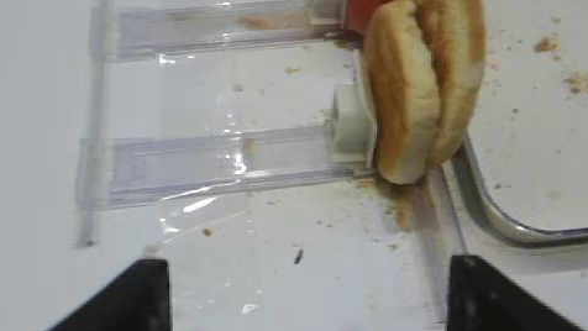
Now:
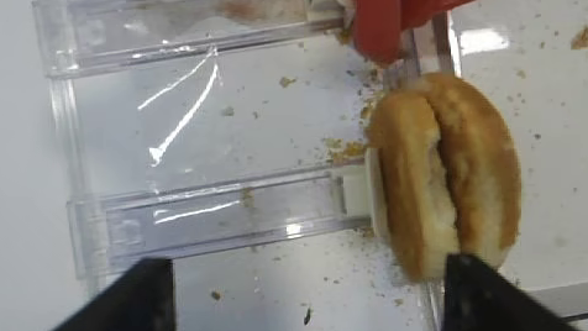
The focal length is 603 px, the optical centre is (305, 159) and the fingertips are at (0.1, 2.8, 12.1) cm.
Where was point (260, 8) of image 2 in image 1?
[273, 22]
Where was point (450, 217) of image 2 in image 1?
[428, 55]
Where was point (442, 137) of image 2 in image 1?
[419, 8]
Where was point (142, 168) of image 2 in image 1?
[155, 125]
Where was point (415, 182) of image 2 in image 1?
[396, 36]
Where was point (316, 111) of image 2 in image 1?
[316, 91]
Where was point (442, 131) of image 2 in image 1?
[418, 5]
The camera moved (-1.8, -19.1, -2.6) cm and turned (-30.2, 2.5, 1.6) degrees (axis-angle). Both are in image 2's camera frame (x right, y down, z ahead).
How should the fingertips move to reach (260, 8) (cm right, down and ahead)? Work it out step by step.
Same point in image 1: (273, 22)
Lens distortion: small
With the camera's turn undone = (273, 22) rotated by (30.2, -2.5, -1.6) degrees = (220, -403)
Disparity in y = -403 - 8 = -411 px
Pixels from centre = -403 - 159 = -562 px
Depth = (focal length · move down - pixels from centre · move ahead) / disparity = (603 · (-19.1) - (-562) · (-2.6)) / (-411) = (-11517.3 - 1461.2) / (-411) = -12978.5 / (-411) = 31.6 cm
Right of the camera = (x - centre x) · depth / focal length = (260 - 305) · 31.6 / 603 = -2.4 cm
Down from the camera = (y - centre y) · depth / focal length = (8 - 159) · 31.6 / 603 = -7.9 cm
Offset = (right, down, depth) - fingertips = (-2.4, -7.9, 31.6) - (0.1, 2.8, 12.1) = (-2.5, -10.7, 19.5) cm
Between the fingers? no
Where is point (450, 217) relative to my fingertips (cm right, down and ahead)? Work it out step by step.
Same point in image 1: (428, 55)
Lens distortion: small
With the camera's turn undone = (428, 55) rotated by (30.2, -2.5, -1.6) degrees = (422, -348)
Disparity in y = -348 - 217 = -565 px
Pixels from centre = -348 - 159 = -507 px
Depth = (focal length · move down - pixels from centre · move ahead) / disparity = (603 · (-19.1) - (-507) · (-2.6)) / (-565) = (-11517.3 - 1318.2) / (-565) = -12835.5 / (-565) = 22.7 cm
Right of the camera = (x - centre x) · depth / focal length = (450 - 305) · 22.7 / 603 = 5.5 cm
Down from the camera = (y - centre y) · depth / focal length = (217 - 159) · 22.7 / 603 = 2.2 cm
Offset = (right, down, depth) - fingertips = (5.5, 2.2, 22.7) - (0.1, 2.8, 12.1) = (5.4, -0.6, 10.6) cm
Between the fingers? no
